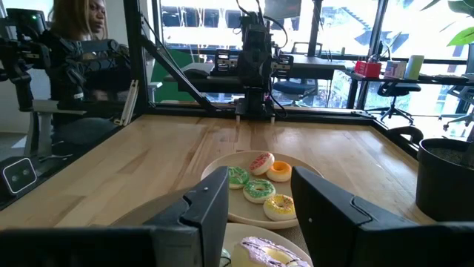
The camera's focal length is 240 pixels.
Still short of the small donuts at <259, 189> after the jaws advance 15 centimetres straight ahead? Yes
